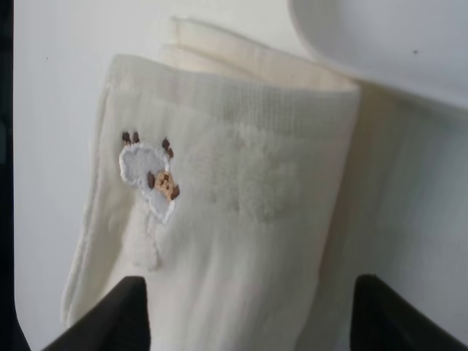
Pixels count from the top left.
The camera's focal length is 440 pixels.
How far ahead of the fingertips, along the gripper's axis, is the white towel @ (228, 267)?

31mm.

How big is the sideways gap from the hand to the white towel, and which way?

Left by 6mm.

